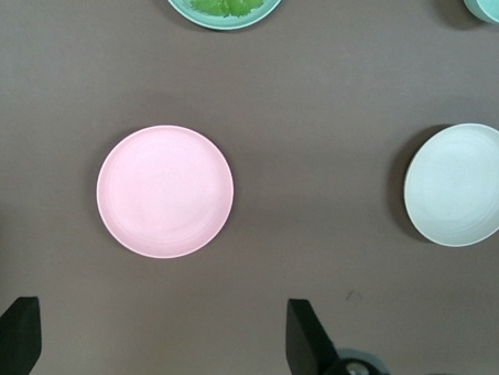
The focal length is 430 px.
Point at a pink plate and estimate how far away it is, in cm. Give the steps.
Pixel: (164, 191)
Edge pixels: (103, 222), (225, 161)
Apparent size = sqrt((225 - 103)^2 + (222 - 161)^2) = 136 px
True size ≈ 19.9 cm
Depth = focal length * true size / apparent size = 430 * 19.9 / 136 = 62.9 cm
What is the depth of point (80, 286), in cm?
64.8
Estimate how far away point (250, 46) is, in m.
0.623
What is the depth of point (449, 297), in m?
0.711
